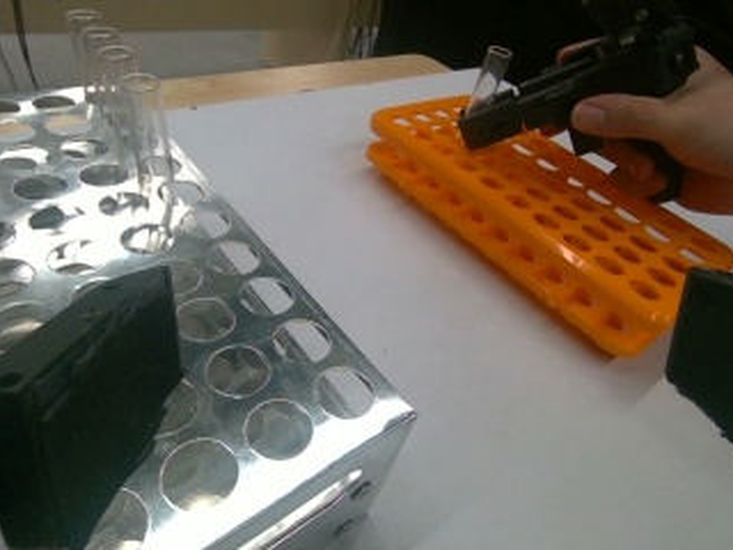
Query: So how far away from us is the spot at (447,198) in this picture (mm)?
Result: 352
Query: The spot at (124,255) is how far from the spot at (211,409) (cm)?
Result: 7.3
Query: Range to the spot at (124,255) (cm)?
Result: 17.8
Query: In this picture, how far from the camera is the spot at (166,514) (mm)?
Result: 119
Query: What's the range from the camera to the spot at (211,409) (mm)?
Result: 141
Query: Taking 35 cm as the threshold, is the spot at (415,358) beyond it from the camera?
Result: no
